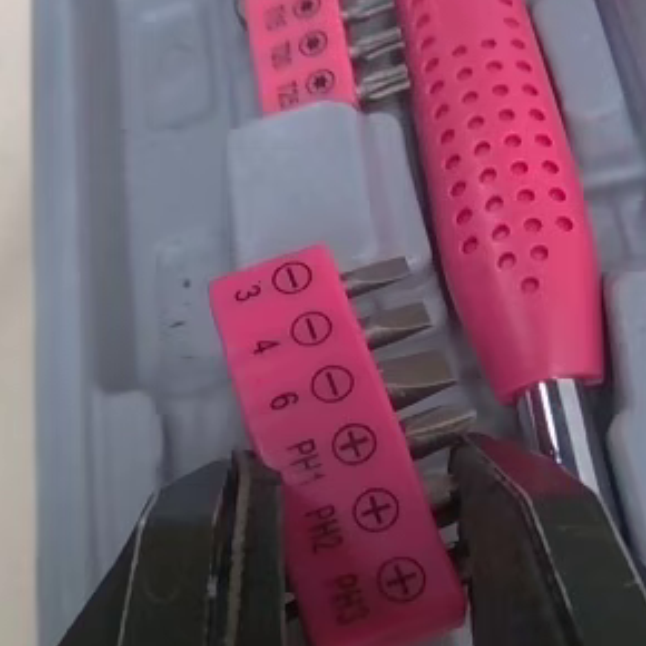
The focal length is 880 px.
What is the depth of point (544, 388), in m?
0.116
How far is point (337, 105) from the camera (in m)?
0.133
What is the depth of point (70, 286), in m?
0.133
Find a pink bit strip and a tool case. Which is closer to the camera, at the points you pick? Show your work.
Pink bit strip: at (333, 413), depth ≈ 10.0 cm
Tool case: at (145, 136), depth ≈ 15.9 cm
Compare the depths: 10.0 < 15.9
Answer: pink bit strip
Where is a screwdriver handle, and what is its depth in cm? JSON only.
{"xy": [488, 136], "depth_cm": 12.6}
